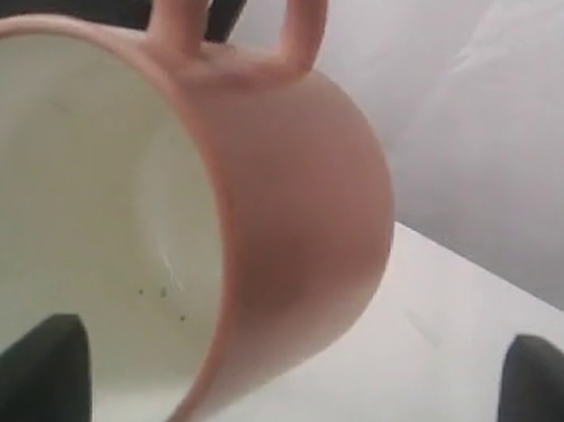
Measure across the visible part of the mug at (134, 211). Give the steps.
Actual span ≈ 7.8 cm
Opposite edges: (27, 16), (237, 397)
Span in pixels = √((237 - 27)² + (397 - 16)²) = 435 px
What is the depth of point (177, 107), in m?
0.133
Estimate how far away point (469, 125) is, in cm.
64.1
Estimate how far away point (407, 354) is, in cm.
49.8
